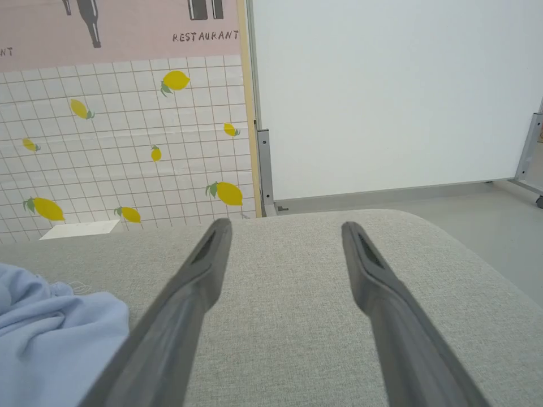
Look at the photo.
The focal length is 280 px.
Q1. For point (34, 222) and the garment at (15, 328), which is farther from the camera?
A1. Point (34, 222).

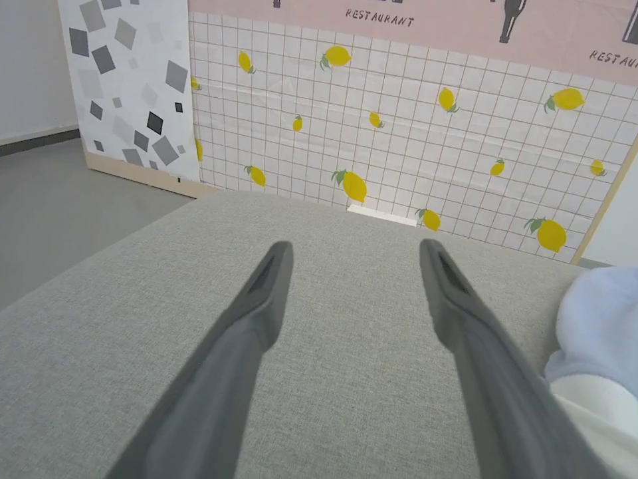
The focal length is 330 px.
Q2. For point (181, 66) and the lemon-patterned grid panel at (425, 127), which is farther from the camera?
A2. Point (181, 66).

